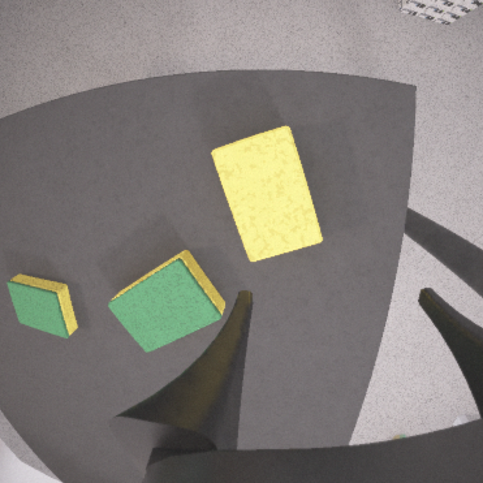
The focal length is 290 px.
With respect to the fingers, the sponge at (267, 193) is located on the left.
With respect to the fingers, the sponge at (168, 302) is located on the left.
With respect to the fingers, the sponge at (43, 305) is located on the left.
With respect to the fingers, point (52, 184) is located on the left.
With respect to the fingers, point (225, 311) is located on the left.
